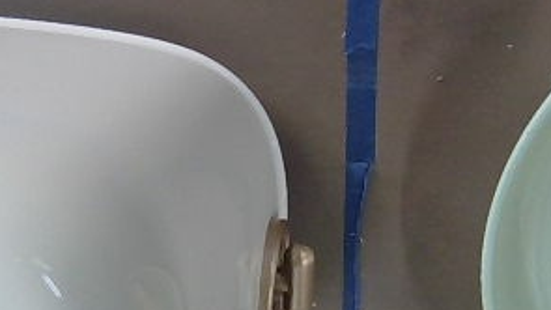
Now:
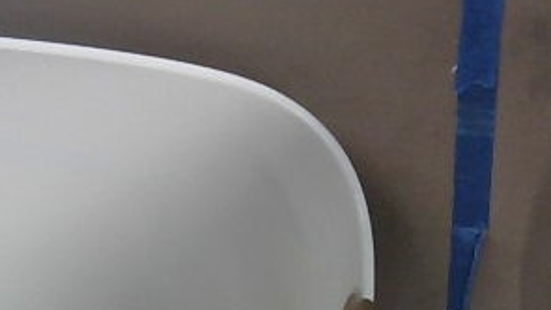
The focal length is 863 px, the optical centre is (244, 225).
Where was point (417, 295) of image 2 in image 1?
[320, 221]
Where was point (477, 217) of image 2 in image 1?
[365, 154]
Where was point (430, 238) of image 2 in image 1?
[329, 173]
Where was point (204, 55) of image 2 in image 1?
[137, 27]
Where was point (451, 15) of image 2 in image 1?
out of view
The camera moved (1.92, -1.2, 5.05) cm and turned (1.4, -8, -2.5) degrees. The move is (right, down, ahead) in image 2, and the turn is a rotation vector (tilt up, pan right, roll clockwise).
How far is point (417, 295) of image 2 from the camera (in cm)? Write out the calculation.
In image 1: (320, 221)
Lens distortion: small
Corrected for the turn = (320, 221) rotated by (-1.4, 8, 2.5) degrees = (443, 248)
Parallax in y = 248 − 295 = -47 px
Pixels from centre = 248 − 225 = 23 px
Depth = (focal length × move down − pixels from centre × move ahead) ÷ parallax = (863 × (-1.2) − 23 × 5.05) ÷ (-47) = (-1035.6 − 116.15) ÷ (-47) = -1151.75 ÷ (-47) = 24.5 cm
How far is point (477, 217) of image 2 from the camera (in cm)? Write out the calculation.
In image 1: (365, 154)
Lens distortion: small
Corrected for the turn = (365, 154) rotated by (-1.4, 8, 2.5) degrees = (493, 182)
Parallax in y = 182 − 217 = -35 px
Pixels from centre = 182 − 225 = -43 px
Depth = (focal length × move down − pixels from centre × move ahead) ÷ parallax = (863 × (-1.2) − (-43) × 5.05) ÷ (-35) = (-1035.6 − (-217.15)) ÷ (-35) = -818.45 ÷ (-35) = 23.4 cm
